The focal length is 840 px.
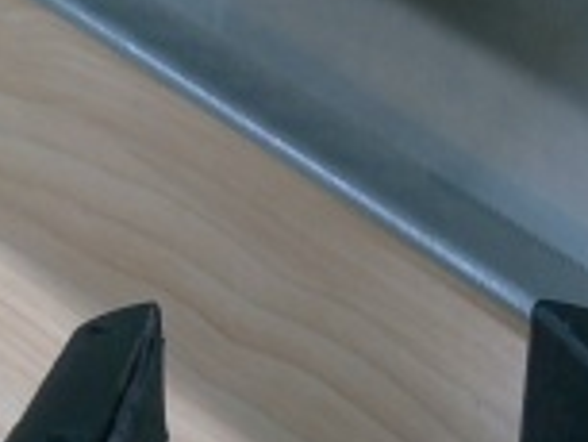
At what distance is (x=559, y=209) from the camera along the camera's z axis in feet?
0.94

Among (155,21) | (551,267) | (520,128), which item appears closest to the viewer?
(551,267)

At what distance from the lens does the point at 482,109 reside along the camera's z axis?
304 millimetres

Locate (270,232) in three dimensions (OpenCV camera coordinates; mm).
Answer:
(-8, 5, 288)

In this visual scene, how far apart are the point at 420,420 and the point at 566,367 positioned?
0.18m

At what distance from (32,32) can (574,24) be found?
0.666ft

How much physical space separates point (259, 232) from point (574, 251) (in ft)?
0.35

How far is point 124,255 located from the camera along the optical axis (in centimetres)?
28.6

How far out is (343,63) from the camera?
0.31 metres

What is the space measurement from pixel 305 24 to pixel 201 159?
0.07 m

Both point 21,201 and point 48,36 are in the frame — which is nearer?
point 21,201

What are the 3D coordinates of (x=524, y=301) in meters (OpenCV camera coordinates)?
(0.073, 0.026, 0.266)

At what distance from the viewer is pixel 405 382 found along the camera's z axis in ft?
0.87

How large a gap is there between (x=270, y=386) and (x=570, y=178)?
0.409ft

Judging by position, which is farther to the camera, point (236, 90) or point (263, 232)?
point (236, 90)

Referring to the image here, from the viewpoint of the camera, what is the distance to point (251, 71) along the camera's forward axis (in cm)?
31.3

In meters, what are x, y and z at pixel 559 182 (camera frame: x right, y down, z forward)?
(0.091, -0.012, 0.290)

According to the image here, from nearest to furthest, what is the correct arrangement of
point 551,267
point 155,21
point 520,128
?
1. point 551,267
2. point 520,128
3. point 155,21

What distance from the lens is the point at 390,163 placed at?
29.6cm

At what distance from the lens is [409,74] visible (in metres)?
0.31

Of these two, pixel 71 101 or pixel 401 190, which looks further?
pixel 71 101

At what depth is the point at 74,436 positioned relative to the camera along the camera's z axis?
7.1cm

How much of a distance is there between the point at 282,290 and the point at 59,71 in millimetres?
122
